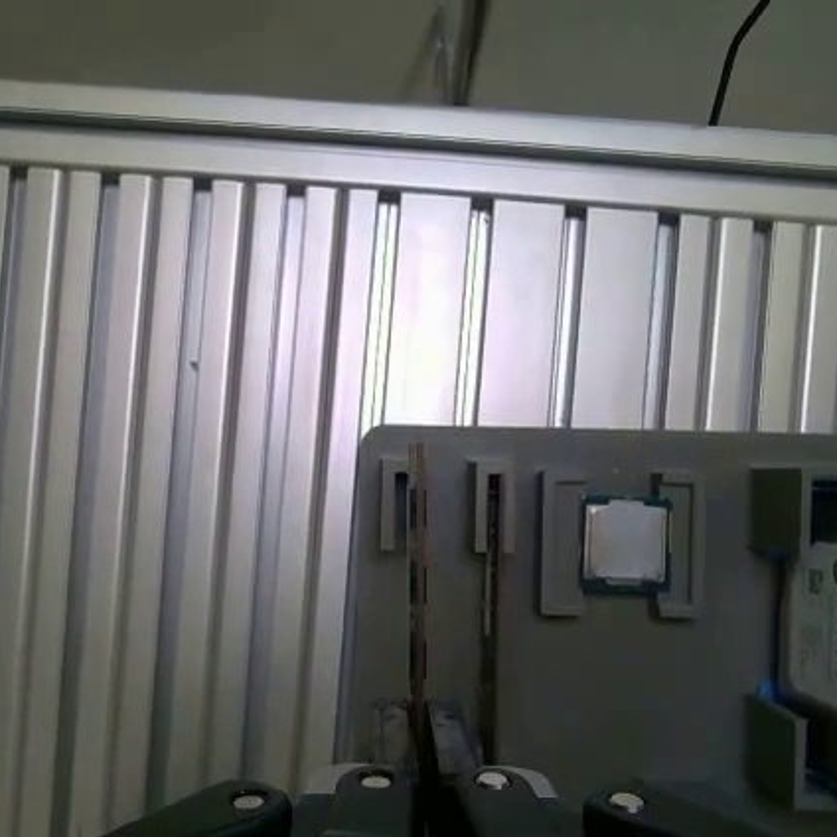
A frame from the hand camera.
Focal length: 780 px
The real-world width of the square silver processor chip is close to 1.3 in.
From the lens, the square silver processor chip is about 12.0 in away.
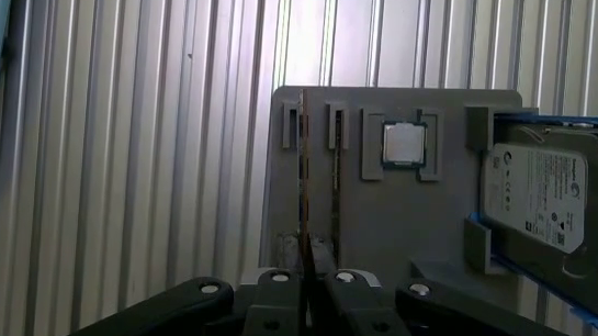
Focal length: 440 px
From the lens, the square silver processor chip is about 13.6 in away.
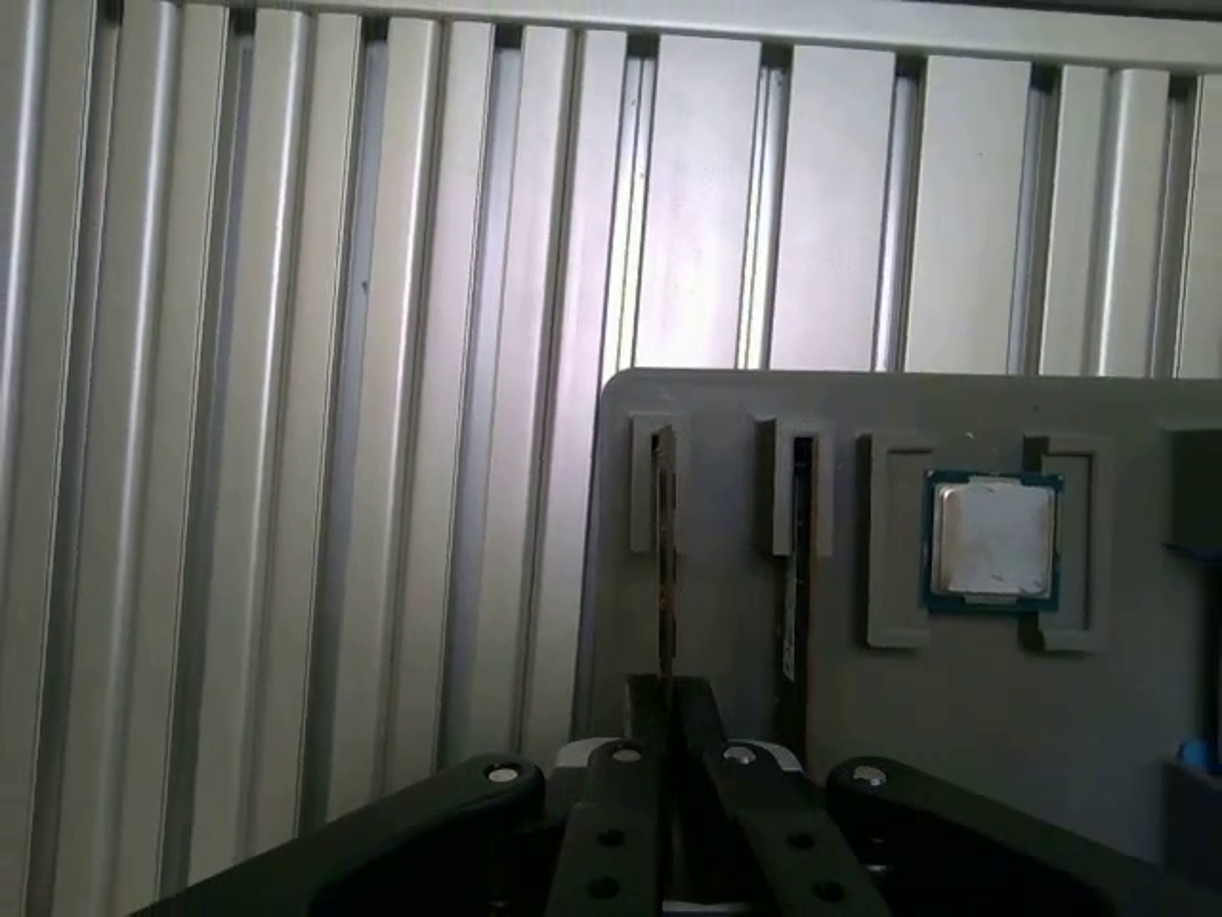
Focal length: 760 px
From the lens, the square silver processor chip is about 7.8 in away.
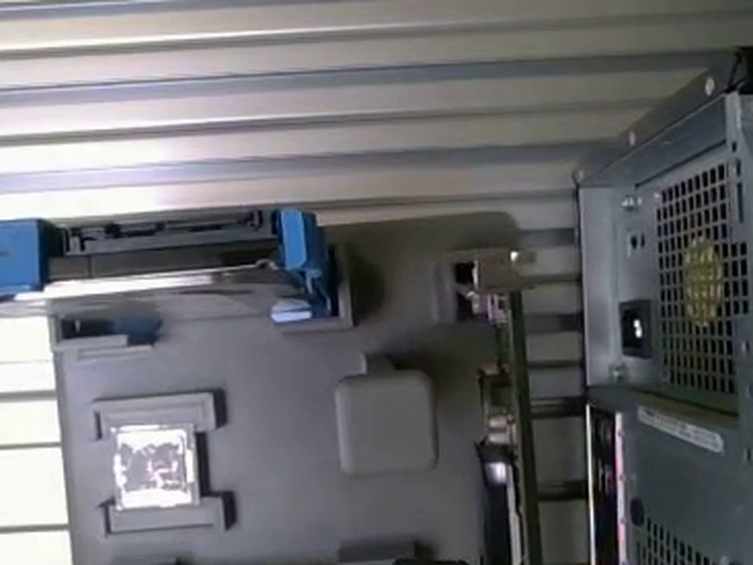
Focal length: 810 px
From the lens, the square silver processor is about 14.1 in away.
